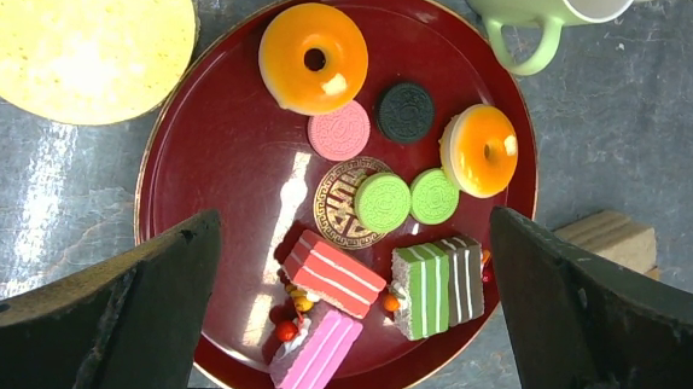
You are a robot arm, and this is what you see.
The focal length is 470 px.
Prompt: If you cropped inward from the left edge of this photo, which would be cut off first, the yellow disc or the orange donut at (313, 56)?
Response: the yellow disc

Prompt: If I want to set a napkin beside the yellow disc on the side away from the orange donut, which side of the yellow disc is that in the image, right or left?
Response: left

